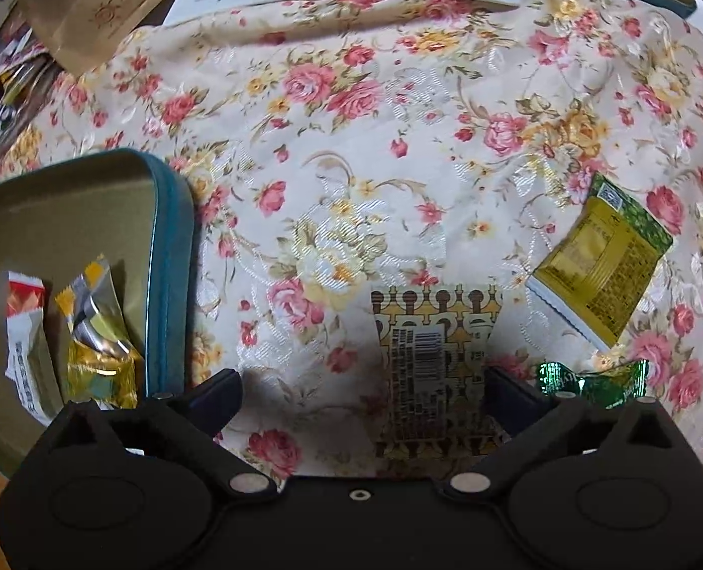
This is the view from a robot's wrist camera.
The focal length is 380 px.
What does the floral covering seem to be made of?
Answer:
It seems to be made of fabric.
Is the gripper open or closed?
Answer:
The gripper is open.
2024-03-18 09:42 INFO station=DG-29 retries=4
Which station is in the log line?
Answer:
DG-29
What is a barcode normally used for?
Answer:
It is normally scanned to identify a product.
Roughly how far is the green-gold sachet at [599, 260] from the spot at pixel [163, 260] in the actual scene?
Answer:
approx. 18.6cm
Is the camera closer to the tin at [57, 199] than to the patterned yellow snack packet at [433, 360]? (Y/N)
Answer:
N
